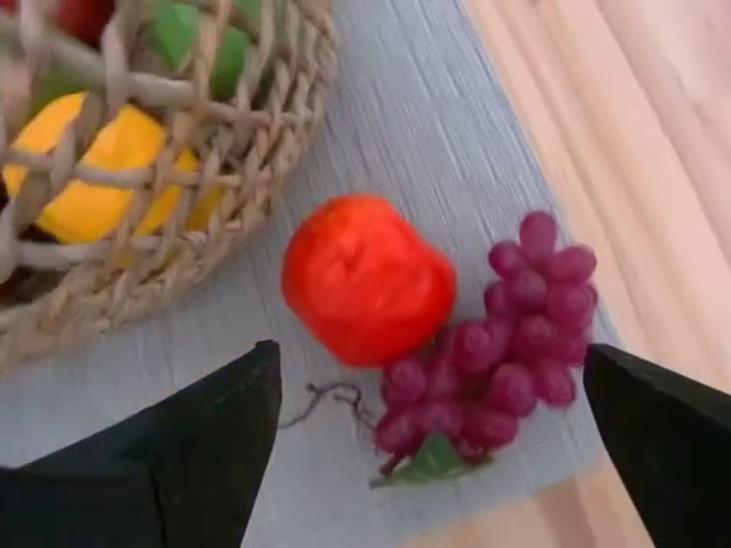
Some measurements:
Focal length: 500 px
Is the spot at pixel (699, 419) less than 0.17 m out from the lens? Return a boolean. True
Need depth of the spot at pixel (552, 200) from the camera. 262 mm.
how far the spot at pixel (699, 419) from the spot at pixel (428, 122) 239 mm.
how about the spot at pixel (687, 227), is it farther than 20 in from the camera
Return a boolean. False
